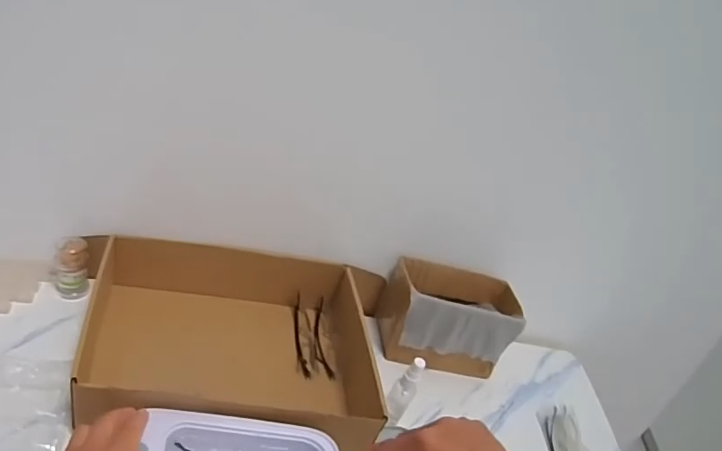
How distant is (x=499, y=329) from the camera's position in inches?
28.88

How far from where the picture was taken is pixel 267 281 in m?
0.742

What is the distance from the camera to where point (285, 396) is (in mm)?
619

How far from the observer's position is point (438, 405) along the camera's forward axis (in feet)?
2.305

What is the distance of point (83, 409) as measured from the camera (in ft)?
1.503

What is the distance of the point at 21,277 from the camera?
0.642m

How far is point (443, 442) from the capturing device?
40.5 centimetres
